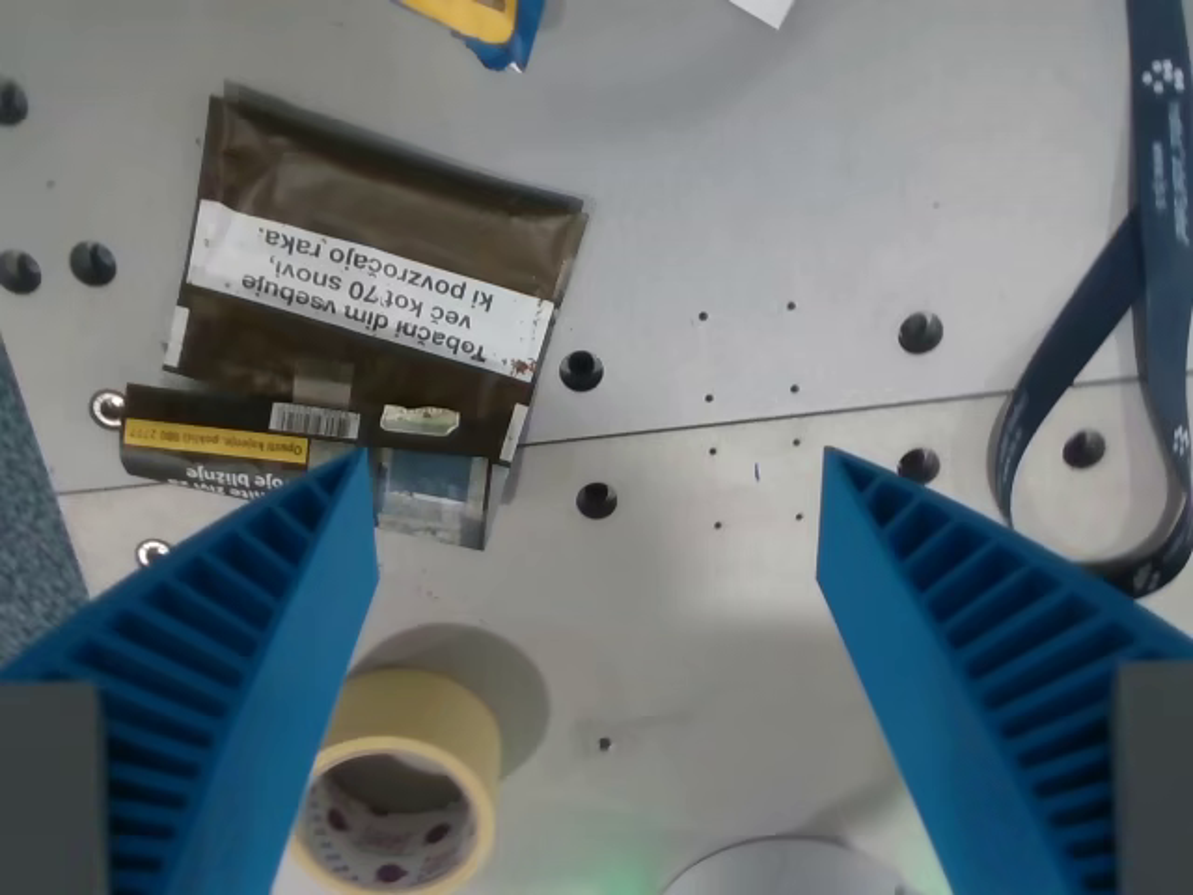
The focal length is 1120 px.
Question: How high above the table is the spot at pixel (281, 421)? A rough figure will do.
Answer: roughly 23 mm

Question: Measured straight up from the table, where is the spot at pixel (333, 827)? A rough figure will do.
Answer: roughly 31 mm

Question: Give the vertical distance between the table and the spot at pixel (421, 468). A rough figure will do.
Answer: roughly 28 mm

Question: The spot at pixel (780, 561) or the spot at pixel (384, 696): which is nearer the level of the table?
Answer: the spot at pixel (780, 561)

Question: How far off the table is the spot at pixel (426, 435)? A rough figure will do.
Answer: roughly 21 mm

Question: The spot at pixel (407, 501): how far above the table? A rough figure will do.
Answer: roughly 32 mm

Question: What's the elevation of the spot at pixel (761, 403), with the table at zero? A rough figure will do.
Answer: roughly 0 mm

